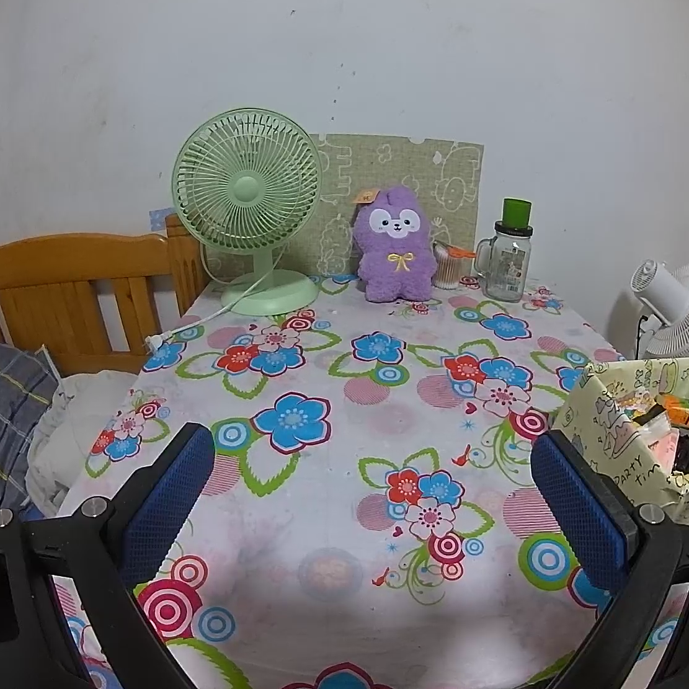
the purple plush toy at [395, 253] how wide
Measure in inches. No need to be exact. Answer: approx. 5 in
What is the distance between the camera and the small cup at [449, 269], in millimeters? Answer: approx. 725 mm
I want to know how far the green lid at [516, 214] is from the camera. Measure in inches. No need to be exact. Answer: approx. 25 in
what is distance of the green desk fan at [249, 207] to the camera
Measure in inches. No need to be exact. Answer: approx. 19 in
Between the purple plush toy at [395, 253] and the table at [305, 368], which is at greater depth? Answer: the purple plush toy
